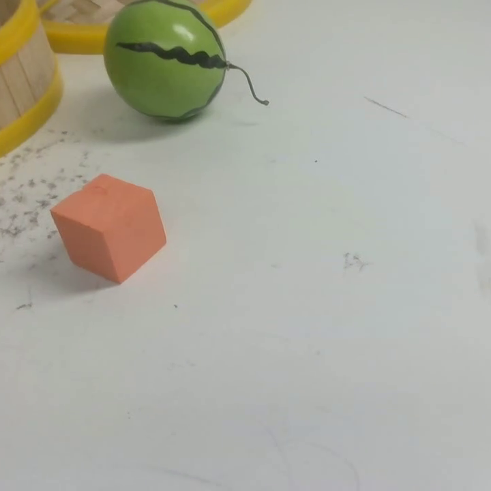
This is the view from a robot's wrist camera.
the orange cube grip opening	0.05 m
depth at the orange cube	0.30 m
